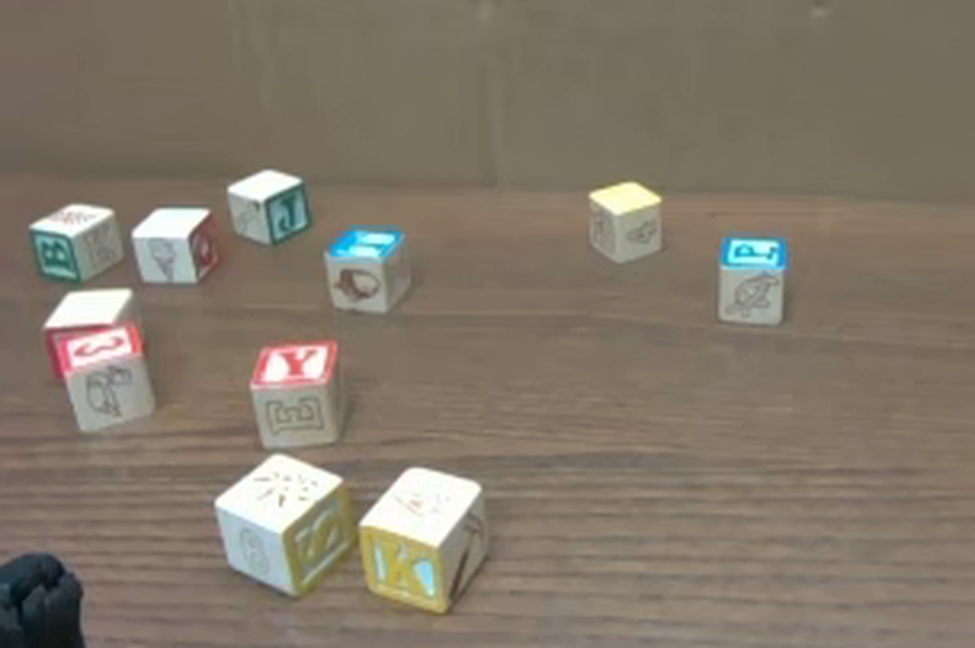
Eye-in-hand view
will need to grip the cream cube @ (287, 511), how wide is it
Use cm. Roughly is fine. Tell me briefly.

The span of the cream cube @ (287, 511) from edge to edge is 4 cm.

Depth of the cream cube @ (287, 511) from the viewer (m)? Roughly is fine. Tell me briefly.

The camera sees the cream cube @ (287, 511) at a depth of 0.33 m.

